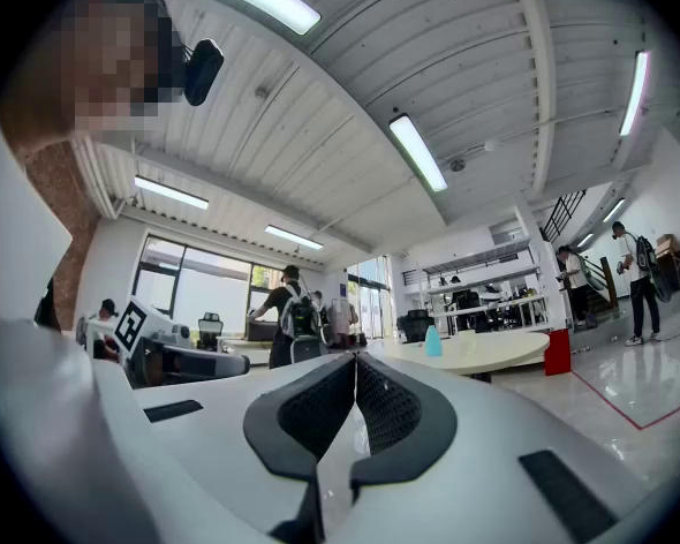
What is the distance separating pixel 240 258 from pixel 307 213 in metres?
2.45

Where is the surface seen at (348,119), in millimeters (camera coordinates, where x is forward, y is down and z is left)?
(1494, -1640, -62)

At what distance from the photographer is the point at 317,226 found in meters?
3.32

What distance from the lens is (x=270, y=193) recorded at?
2577 mm

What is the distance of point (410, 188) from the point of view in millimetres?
2463

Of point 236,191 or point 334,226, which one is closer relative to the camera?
point 236,191

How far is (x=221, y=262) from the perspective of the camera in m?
3.99

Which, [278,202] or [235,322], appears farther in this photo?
[235,322]

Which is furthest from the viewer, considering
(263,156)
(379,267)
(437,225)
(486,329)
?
(379,267)

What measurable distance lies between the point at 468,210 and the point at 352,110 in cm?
292.6

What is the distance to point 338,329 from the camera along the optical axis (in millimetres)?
5387

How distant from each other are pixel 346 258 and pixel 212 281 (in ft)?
11.79

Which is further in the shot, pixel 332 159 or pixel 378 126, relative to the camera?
pixel 332 159

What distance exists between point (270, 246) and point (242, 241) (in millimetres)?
719

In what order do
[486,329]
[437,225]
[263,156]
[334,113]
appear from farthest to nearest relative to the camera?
[437,225], [486,329], [263,156], [334,113]

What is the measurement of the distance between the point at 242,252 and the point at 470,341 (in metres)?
4.87

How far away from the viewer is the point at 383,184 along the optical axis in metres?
2.44

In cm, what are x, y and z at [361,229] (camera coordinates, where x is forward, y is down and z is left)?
(371.8, -92.9, -46.5)

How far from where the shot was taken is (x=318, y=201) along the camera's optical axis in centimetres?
281.9

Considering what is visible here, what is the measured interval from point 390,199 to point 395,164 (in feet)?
2.49

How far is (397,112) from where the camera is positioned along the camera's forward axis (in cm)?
137.8

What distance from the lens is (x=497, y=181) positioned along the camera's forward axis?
2.02 meters

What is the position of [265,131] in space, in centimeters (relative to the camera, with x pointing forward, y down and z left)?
(159.4, -159.2, 88.2)
